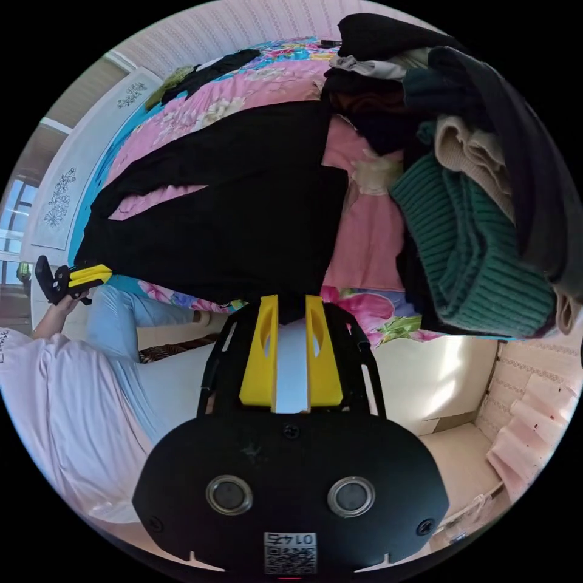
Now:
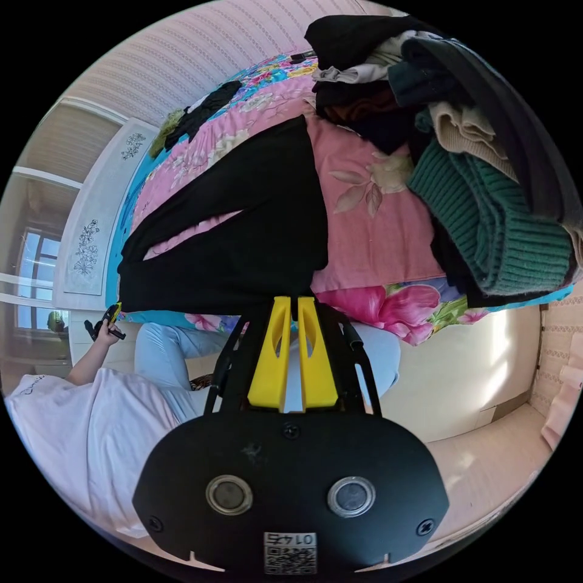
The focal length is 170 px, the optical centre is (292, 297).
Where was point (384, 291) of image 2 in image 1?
[337, 294]
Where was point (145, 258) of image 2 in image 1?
[113, 217]
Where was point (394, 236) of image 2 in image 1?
[360, 240]
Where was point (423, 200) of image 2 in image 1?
[401, 210]
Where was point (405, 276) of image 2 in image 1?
[362, 282]
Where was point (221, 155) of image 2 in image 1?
[211, 120]
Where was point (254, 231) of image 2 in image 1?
[218, 205]
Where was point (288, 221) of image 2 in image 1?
[254, 202]
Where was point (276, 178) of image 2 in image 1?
[254, 154]
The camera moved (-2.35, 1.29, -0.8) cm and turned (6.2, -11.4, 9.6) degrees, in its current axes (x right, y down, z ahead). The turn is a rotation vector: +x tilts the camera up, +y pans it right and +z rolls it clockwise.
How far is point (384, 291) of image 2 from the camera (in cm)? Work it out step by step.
Match in image 1: (337, 294)
Lens distortion: too large to triangulate
Depth by eye: about 22.2 cm
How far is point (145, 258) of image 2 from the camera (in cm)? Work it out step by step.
Match in image 1: (113, 217)
Lens distortion: too large to triangulate
Depth by eye: about 47.1 cm
